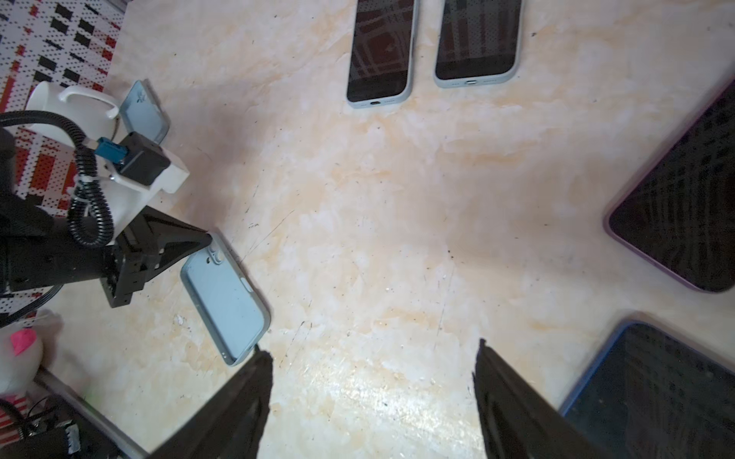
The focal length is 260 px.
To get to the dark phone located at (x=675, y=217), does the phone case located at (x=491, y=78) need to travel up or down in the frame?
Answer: Down
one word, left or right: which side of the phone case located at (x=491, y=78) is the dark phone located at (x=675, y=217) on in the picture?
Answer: Right
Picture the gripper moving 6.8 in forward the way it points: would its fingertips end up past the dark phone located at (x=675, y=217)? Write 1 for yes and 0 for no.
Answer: 1
